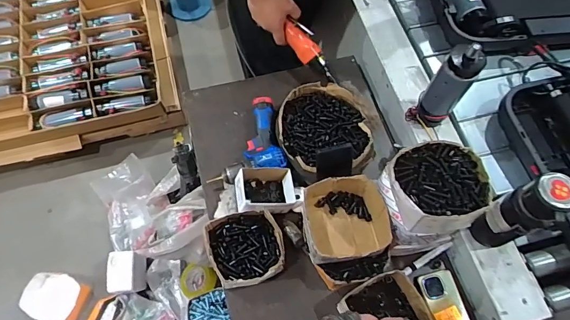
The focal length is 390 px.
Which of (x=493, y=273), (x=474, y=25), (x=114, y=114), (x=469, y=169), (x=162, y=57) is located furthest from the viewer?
(x=162, y=57)

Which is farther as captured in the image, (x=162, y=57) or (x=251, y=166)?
(x=162, y=57)

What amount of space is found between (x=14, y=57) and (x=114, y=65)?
41.3cm

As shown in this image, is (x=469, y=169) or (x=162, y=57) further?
(x=162, y=57)

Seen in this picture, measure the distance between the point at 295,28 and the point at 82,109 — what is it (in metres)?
1.021

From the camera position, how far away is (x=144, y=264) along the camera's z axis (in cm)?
140.8

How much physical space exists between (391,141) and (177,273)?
87.0 cm

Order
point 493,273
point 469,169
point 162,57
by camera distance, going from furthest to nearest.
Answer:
1. point 162,57
2. point 493,273
3. point 469,169

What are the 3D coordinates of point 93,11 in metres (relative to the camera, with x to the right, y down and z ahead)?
(-0.846, -0.659, 1.719)

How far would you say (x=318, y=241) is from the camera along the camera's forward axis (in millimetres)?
790

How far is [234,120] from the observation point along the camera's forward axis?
1003mm

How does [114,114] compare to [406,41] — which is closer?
[406,41]

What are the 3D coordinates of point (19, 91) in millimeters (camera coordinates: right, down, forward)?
(-1052, -272, 1546)

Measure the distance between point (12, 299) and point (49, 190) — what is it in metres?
0.418

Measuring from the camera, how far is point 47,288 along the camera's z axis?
4.521ft

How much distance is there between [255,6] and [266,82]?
8.01 inches

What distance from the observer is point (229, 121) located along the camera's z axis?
100.3 centimetres

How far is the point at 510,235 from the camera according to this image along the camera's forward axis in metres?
0.695

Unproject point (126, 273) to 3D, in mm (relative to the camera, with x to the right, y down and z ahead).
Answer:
(-529, 380, 1302)

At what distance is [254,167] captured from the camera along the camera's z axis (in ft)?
2.869

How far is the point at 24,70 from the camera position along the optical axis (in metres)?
1.585

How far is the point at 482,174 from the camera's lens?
2.233 ft

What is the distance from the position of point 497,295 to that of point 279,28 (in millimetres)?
752
